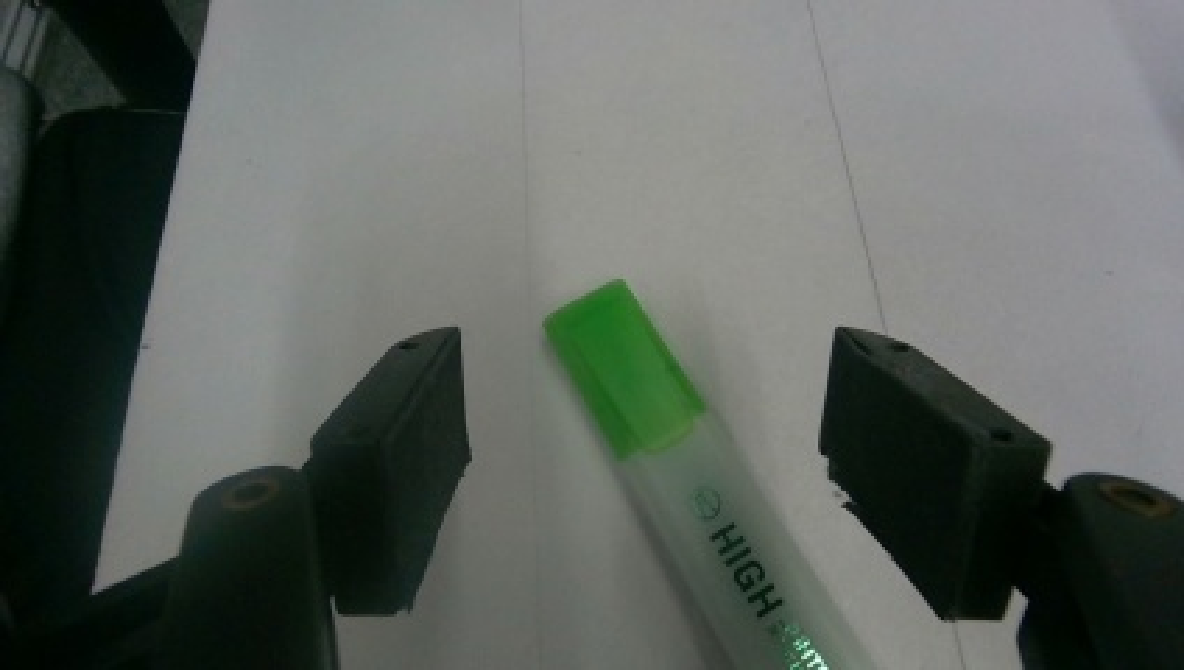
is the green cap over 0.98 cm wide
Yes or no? yes
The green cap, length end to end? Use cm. Roughly 4.0 cm at its longest.
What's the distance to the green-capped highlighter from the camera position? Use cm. Maybe 12.3 cm.
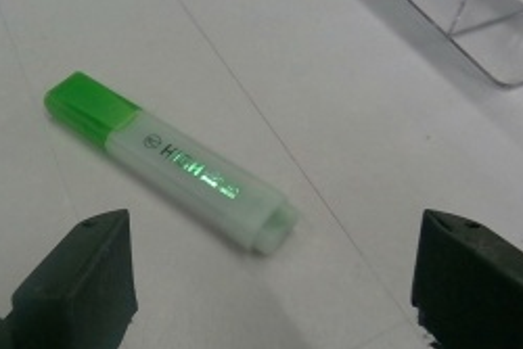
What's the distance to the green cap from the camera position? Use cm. Maybe 19.2 cm.
